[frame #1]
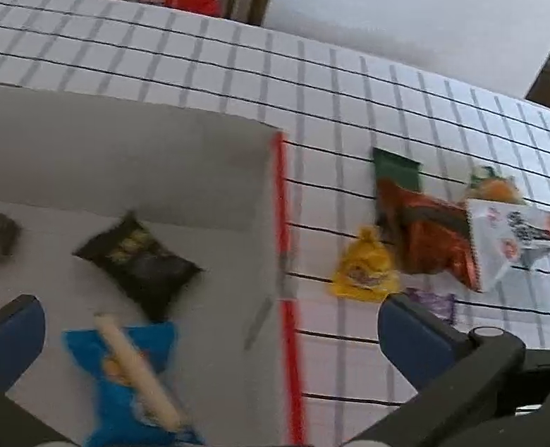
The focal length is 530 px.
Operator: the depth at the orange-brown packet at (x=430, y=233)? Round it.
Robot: Approximately 39 centimeters.
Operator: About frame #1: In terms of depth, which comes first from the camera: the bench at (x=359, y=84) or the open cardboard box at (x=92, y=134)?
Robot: The nearer one is the open cardboard box.
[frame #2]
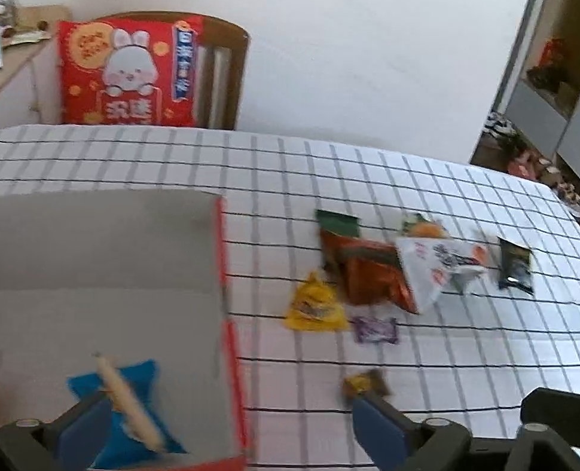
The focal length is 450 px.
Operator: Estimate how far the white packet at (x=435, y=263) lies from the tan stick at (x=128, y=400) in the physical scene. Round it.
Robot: 31 centimeters or so.
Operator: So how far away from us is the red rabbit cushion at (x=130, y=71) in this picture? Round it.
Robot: Somewhere near 97 centimeters.
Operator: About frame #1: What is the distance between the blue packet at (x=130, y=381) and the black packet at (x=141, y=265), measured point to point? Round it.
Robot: roughly 8 centimeters
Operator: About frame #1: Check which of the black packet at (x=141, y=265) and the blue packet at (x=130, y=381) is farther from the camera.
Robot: Farther: the black packet
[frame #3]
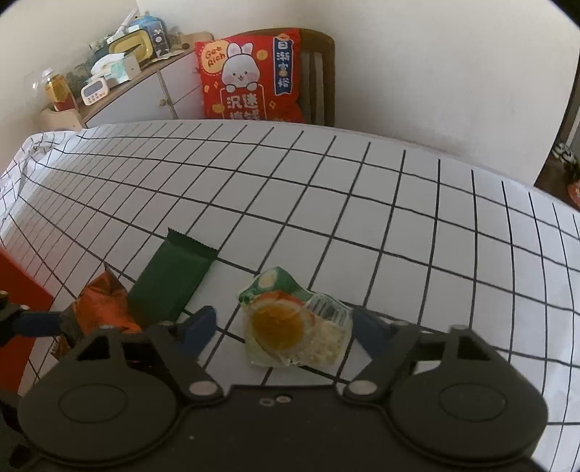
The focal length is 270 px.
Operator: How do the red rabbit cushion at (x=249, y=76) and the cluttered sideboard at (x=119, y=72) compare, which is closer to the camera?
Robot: It looks like the cluttered sideboard is nearer.
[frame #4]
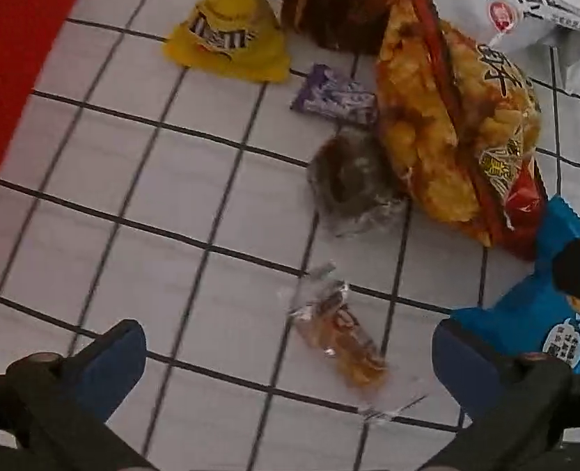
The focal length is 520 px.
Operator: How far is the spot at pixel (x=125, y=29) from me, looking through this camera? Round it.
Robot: Approximately 23 centimeters.
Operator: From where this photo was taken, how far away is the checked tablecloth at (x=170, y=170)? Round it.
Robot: About 21 centimeters from the camera.
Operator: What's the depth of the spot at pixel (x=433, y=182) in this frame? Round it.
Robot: The spot at pixel (x=433, y=182) sits about 17 centimeters away.
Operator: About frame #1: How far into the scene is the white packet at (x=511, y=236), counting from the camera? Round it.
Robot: It's 41 centimeters away.
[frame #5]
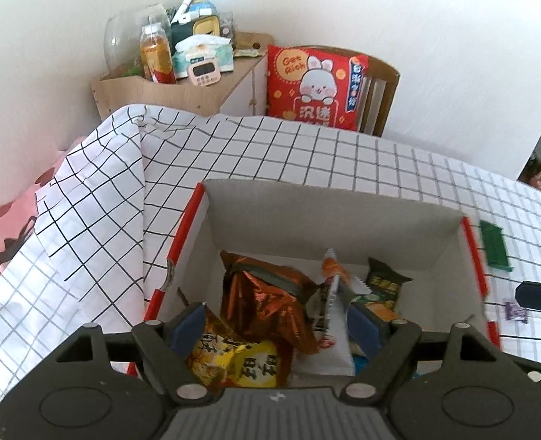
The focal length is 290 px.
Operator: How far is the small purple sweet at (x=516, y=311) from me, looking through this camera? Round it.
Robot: 27 centimeters from the camera.
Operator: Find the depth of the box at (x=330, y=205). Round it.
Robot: Close to 27 centimeters.
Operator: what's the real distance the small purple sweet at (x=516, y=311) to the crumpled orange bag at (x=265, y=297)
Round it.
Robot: Around 35 centimeters.
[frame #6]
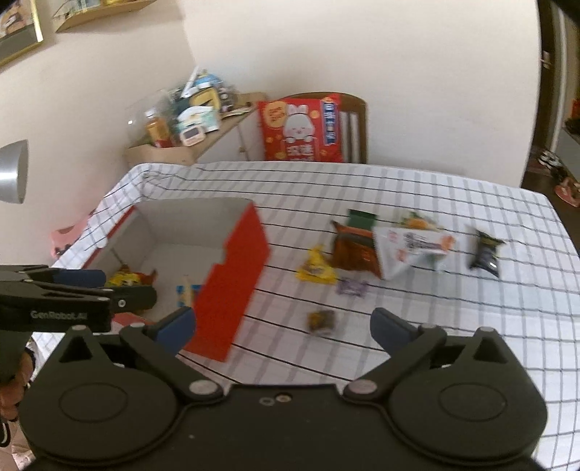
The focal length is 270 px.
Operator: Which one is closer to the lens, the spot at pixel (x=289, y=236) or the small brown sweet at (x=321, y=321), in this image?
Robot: Closer: the small brown sweet at (x=321, y=321)
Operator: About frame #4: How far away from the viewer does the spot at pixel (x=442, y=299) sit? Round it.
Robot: Maybe 21 centimeters.
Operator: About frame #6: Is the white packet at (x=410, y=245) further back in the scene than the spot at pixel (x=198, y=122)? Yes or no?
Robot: No.
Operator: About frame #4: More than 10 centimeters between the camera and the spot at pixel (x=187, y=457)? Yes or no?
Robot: Yes.
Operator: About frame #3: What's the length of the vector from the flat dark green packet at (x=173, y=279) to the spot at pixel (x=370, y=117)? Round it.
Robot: They're about 88 centimeters apart.
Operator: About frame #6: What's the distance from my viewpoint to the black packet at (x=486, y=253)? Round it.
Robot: It's roughly 32 centimeters from the lens.
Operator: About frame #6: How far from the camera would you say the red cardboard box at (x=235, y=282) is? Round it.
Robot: I'd estimate 35 centimeters.
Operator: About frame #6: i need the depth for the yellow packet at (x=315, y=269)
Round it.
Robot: The camera is 38 centimeters from the yellow packet at (x=315, y=269).
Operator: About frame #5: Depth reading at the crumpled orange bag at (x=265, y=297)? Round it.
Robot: Around 21 centimeters.
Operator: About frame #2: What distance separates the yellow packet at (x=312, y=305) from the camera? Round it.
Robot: 38 centimeters, roughly.
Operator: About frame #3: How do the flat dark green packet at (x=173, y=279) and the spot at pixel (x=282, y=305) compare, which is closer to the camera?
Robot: The nearer one is the spot at pixel (x=282, y=305).
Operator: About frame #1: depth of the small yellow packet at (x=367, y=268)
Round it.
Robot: It's roughly 38 centimeters from the lens.
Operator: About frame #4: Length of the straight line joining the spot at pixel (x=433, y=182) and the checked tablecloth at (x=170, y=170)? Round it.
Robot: It comes to 11 centimeters.
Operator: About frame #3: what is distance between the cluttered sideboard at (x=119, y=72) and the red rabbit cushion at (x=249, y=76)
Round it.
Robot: About 40 centimeters.
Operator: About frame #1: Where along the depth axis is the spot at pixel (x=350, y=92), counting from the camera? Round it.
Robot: Roughly 55 centimeters.
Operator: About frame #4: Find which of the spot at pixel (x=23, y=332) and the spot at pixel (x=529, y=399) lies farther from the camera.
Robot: My answer is the spot at pixel (x=23, y=332).
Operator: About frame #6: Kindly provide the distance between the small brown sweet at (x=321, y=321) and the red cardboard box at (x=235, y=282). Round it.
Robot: Looks like 12 centimeters.
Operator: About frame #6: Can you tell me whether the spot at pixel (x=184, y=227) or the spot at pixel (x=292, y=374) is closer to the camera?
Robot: It looks like the spot at pixel (x=292, y=374) is nearer.
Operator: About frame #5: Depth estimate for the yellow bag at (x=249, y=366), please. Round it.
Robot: Maybe 21 centimeters.
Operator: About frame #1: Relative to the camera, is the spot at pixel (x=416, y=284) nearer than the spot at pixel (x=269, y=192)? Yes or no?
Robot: No.
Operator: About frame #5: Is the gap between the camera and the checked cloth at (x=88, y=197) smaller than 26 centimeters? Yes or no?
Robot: No.
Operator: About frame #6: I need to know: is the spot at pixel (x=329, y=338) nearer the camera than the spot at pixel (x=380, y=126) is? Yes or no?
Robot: Yes.
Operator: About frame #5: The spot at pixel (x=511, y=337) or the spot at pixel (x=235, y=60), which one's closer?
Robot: The spot at pixel (x=511, y=337) sits closer.
